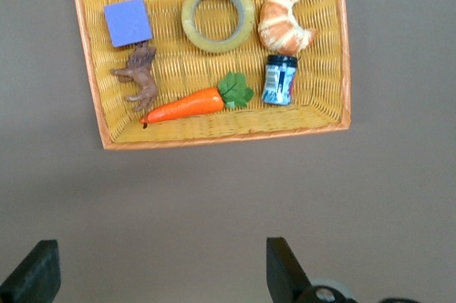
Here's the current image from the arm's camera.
- To close the gap between the croissant and the purple cube located at (127, 19) by moving only the purple cube located at (127, 19), which way should the arm slide it in the image, right or left?
- right
- Which answer, left or right, is the true side of the gripper where the croissant sits in the camera view?
- right
- Does the left side of the frame lie nearer to the purple cube located at (127, 19) than the right side does?
- yes
